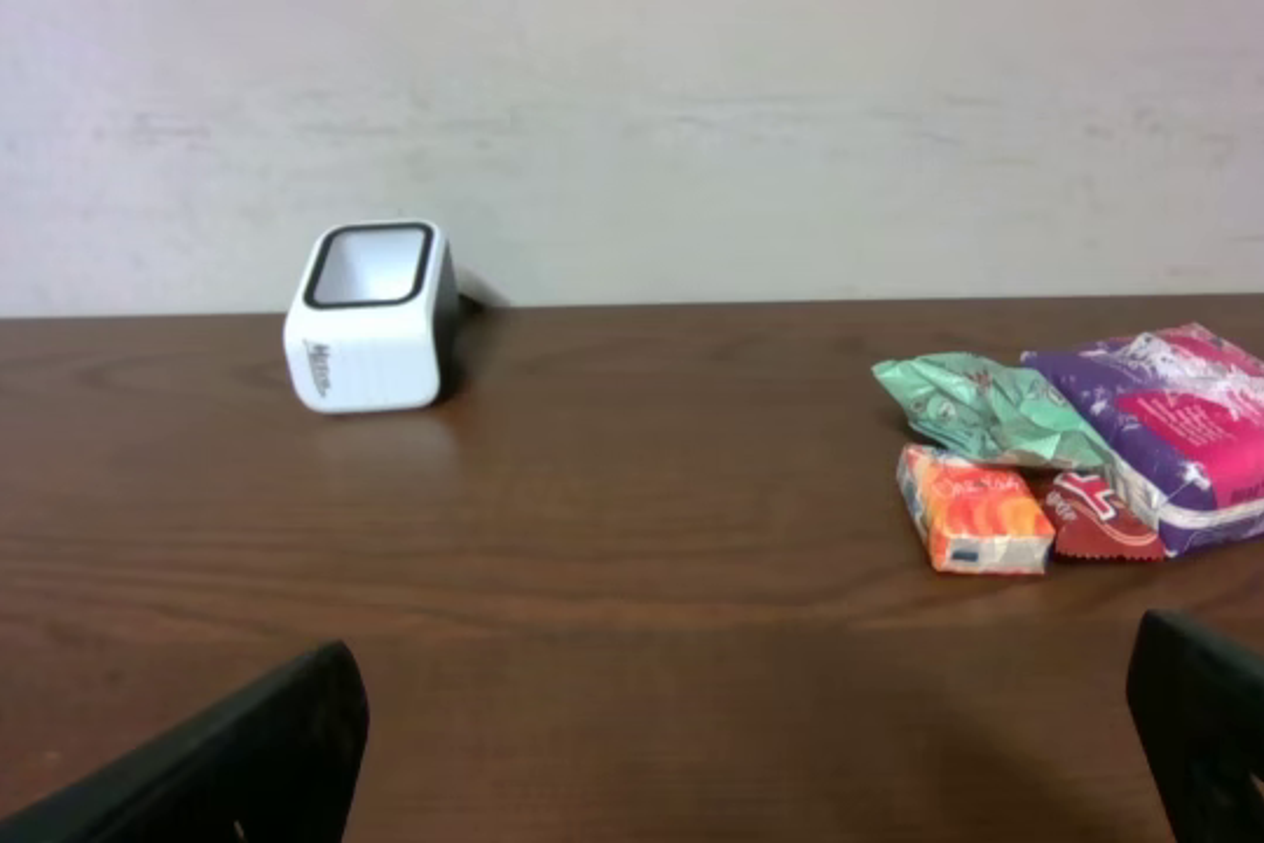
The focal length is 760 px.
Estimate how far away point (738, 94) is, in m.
0.533
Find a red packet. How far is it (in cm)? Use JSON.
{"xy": [1108, 521], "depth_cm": 34.0}
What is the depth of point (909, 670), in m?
0.301
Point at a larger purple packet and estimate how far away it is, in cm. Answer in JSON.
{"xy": [1204, 434], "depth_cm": 33.9}
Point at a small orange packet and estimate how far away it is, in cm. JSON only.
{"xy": [974, 513], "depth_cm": 34.0}
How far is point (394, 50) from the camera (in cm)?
51.5
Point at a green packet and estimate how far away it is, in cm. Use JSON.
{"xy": [993, 406], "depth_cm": 36.7}
